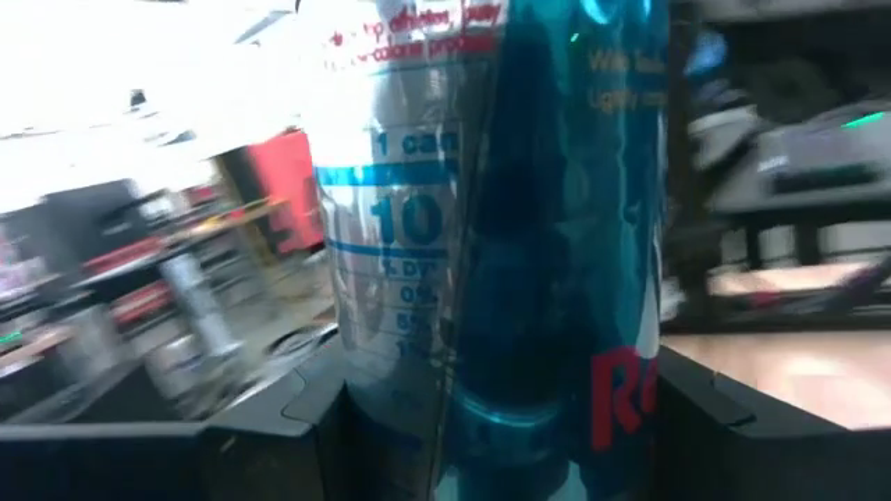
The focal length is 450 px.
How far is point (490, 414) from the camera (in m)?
0.06
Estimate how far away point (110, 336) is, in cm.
287.7
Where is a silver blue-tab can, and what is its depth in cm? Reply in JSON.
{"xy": [483, 112], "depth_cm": 5.5}
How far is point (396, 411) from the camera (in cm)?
6.6
